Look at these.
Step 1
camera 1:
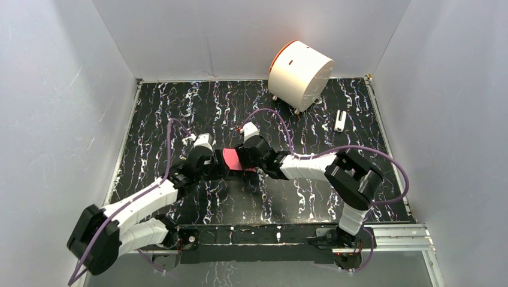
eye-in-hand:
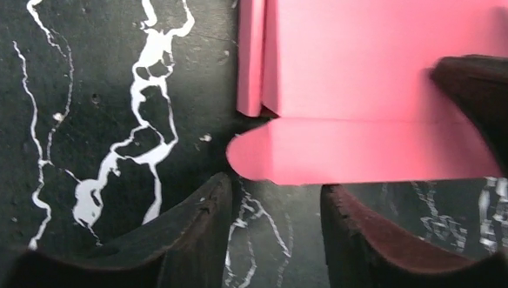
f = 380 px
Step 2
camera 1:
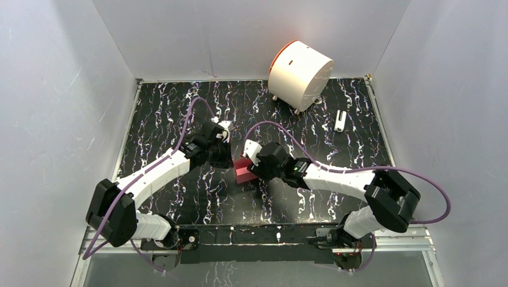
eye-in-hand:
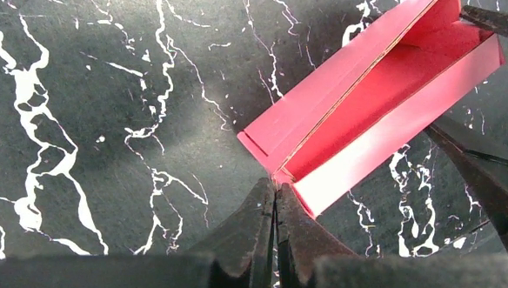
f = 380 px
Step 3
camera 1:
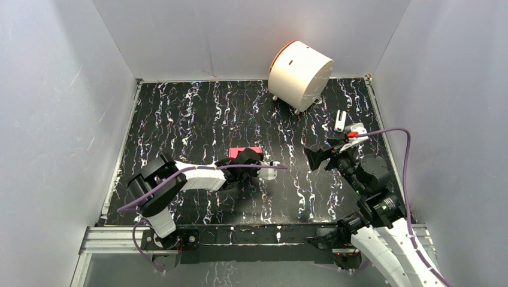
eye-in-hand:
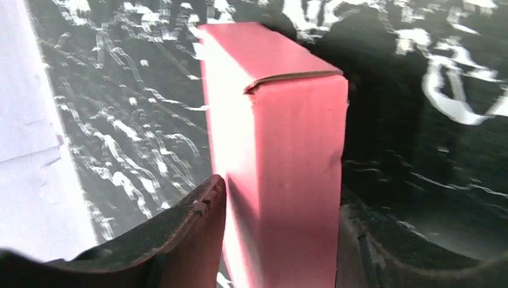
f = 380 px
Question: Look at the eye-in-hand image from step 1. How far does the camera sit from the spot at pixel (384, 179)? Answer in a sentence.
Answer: The spot at pixel (384, 179) appears at a camera distance of 138 millimeters.

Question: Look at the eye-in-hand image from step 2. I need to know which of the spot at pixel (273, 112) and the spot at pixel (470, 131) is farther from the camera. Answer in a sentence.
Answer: As for the spot at pixel (273, 112) and the spot at pixel (470, 131), the farther away is the spot at pixel (273, 112).

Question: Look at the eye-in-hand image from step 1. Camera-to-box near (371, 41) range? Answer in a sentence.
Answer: Seen from the camera, the box near (371, 41) lies at a depth of 144 millimeters.

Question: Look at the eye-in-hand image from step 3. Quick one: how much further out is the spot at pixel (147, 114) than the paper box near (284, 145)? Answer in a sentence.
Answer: Relative to the paper box near (284, 145), the spot at pixel (147, 114) is further back by 186 millimeters.

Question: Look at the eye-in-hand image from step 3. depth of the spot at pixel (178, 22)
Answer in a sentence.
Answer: The camera's distance to the spot at pixel (178, 22) comes out to 210 millimeters.

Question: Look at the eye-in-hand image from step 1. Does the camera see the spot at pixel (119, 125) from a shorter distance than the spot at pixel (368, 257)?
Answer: no

